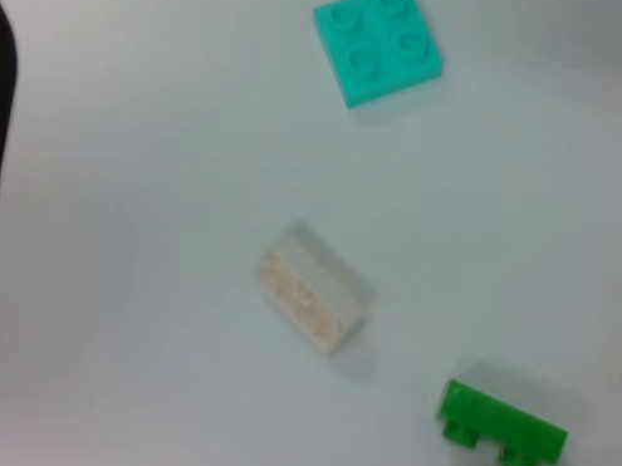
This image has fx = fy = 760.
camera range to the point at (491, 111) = 23.2 centimetres
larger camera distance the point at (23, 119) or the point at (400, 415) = the point at (23, 119)
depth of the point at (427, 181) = 22.7 centimetres
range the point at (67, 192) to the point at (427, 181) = 10.8 centimetres
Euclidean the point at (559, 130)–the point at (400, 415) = 9.8 centimetres
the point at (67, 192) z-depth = 23.3 centimetres
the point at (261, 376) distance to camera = 21.3 centimetres
